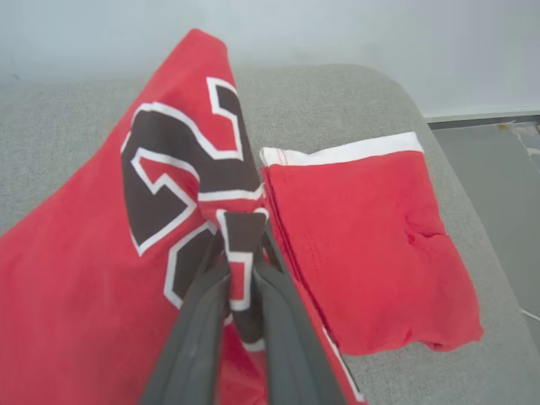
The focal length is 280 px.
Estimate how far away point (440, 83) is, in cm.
54.3
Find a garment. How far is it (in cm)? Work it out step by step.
Location: (368, 249)
Endpoints: (332, 148), (404, 345)
Apparent size = √((404 − 332)² + (345 − 148)²) = 210 px
Real size ≈ 14.9 cm
Depth = focal length × real size ÷ apparent size = 280 × 14.9 ÷ 210 = 19.9 cm
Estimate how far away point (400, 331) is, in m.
0.165
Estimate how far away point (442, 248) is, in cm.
21.0
